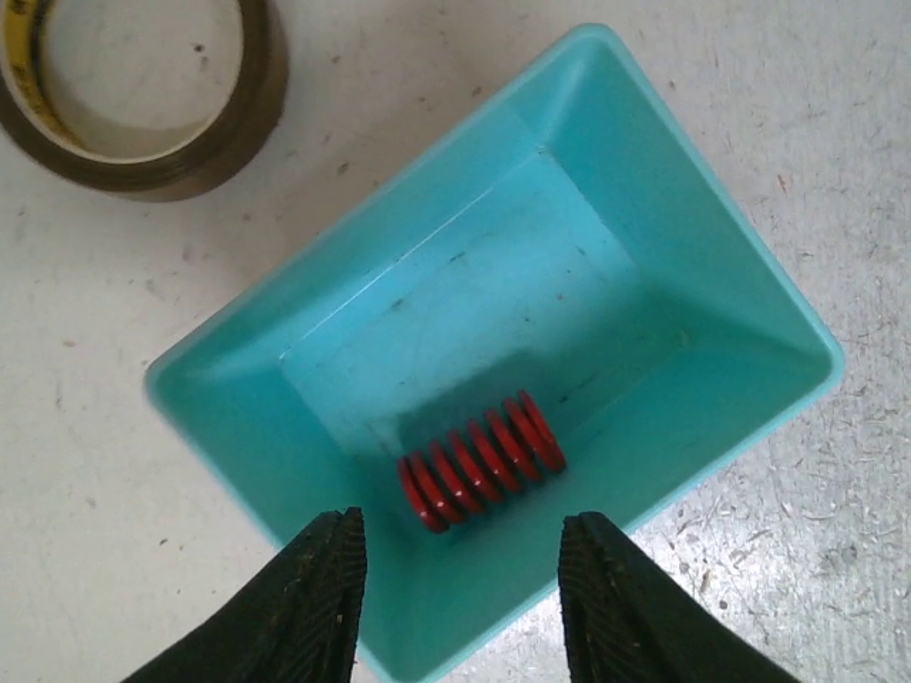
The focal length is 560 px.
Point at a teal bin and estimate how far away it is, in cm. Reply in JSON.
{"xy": [561, 255], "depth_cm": 20.2}
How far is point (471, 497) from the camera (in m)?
0.182
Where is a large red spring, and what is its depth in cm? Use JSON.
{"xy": [450, 484], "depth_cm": 17.8}
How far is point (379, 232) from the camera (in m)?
0.162
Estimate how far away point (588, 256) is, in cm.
20.2
